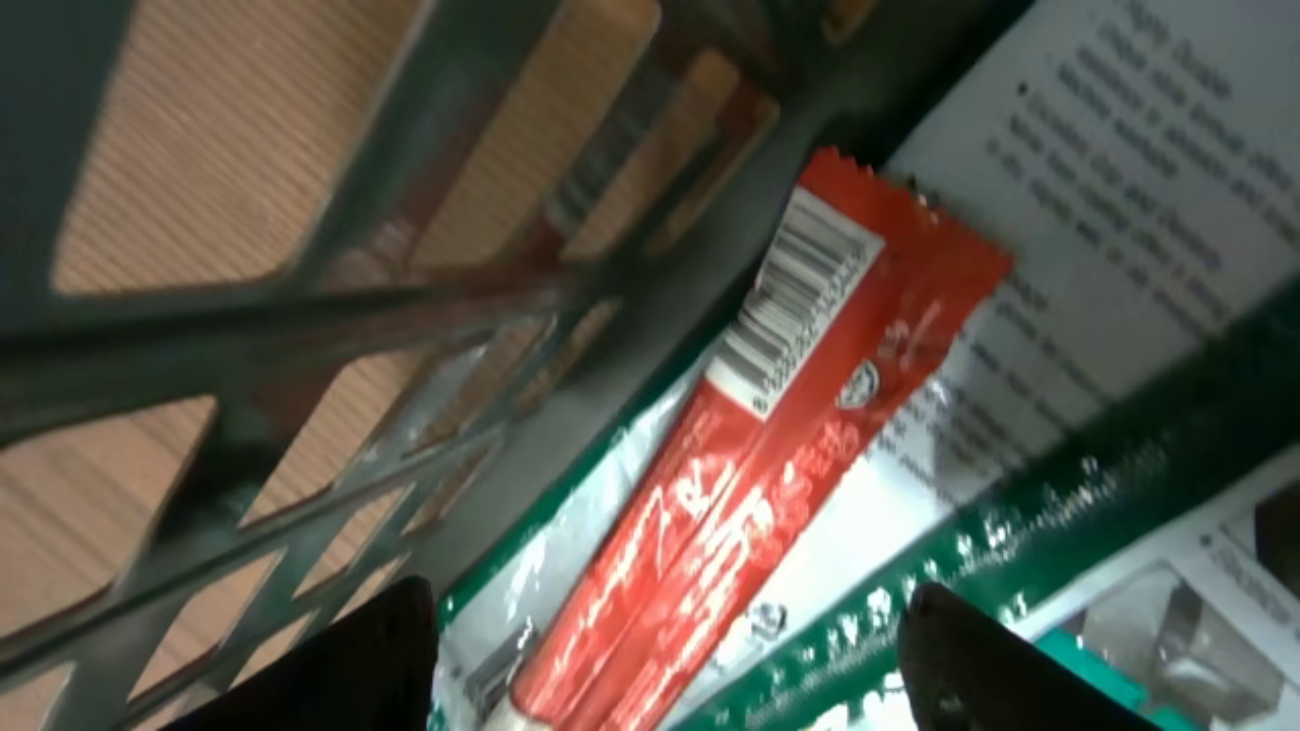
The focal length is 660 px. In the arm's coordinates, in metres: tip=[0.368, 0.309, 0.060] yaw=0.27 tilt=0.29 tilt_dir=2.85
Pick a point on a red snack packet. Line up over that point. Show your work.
Red snack packet: pixel (878, 275)
Where the gripper would land: (676, 532)
Offset right in the image ≈ 0.028 m
Offset up in the image ≈ 0.045 m
Image right, in the arm's axes = (cos(yaw), sin(yaw)) = (cos(0.27), sin(0.27)) = (0.964, 0.267)
Image up, in the arm's axes = (-sin(yaw), cos(yaw)) = (-0.267, 0.964)
Move = offset right × image right + offset up × image up = 0.028 × (0.964, 0.267) + 0.045 × (-0.267, 0.964) = (0.015, 0.051) m
Goal = tip + move = (0.368, 0.309) + (0.015, 0.051) = (0.383, 0.360) m
Distance to move = √(0.015² + 0.051²) = 0.053 m
Already lined up (within 0.02 m)? 0.053 ≥ 0.02, so no
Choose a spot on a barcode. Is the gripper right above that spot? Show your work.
Barcode: pixel (823, 250)
Where the gripper would land: (676, 532)
Offset right in the image ≈ 0.021 m
Offset up in the image ≈ 0.048 m
Image right, in the arm's axes = (cos(yaw), sin(yaw)) = (cos(0.27), sin(0.27)) = (0.964, 0.267)
Image up, in the arm's axes = (-sin(yaw), cos(yaw)) = (-0.267, 0.964)
Move = offset right × image right + offset up × image up = 0.021 × (0.964, 0.267) + 0.048 × (-0.267, 0.964) = (0.007, 0.052) m
Goal = tip + move = (0.368, 0.309) + (0.007, 0.052) = (0.375, 0.361) m
Distance to move = √(0.007² + 0.052²) = 0.052 m
Lined up (within 0.02 m)? 0.052 ≥ 0.02, so no
